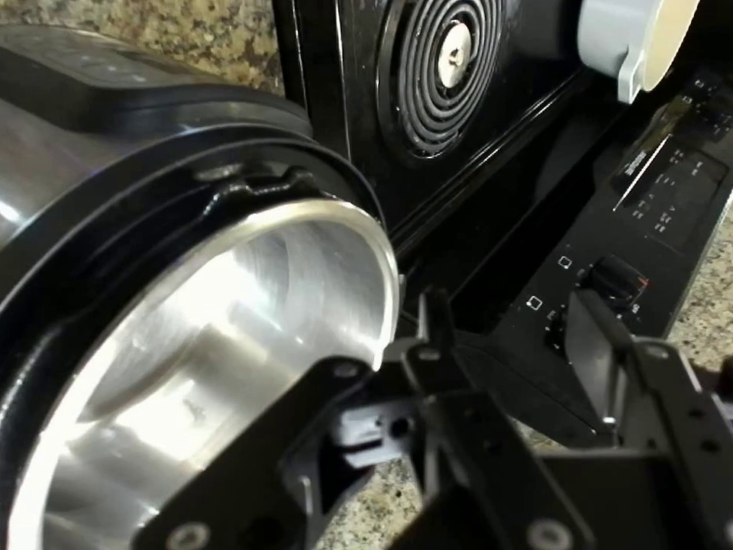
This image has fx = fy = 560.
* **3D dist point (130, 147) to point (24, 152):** 0.037 m
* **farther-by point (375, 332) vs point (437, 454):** 0.216 m
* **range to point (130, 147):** 0.196 m
